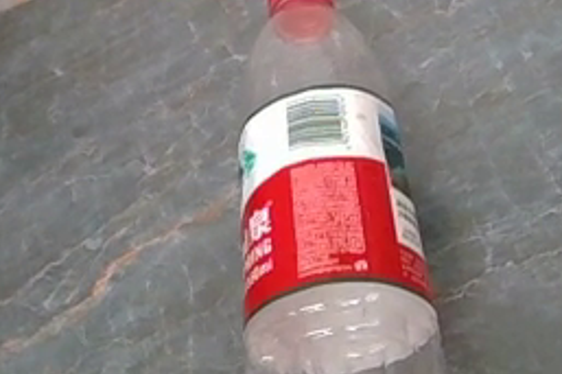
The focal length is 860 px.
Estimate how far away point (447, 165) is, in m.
0.350
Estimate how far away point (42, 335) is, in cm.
40.8
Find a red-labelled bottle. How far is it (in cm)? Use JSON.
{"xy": [342, 340], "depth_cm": 26.9}
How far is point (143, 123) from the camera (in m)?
0.475
